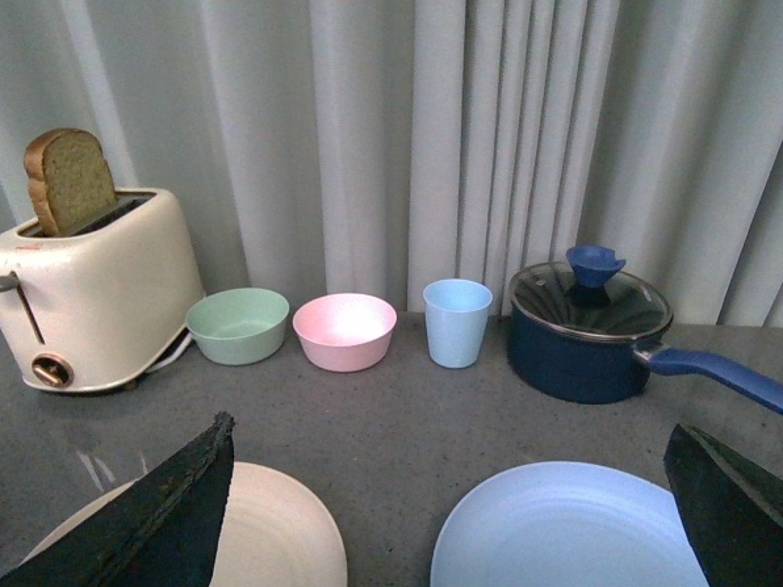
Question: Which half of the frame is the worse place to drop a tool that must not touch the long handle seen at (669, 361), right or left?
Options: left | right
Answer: right

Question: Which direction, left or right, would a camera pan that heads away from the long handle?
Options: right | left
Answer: left

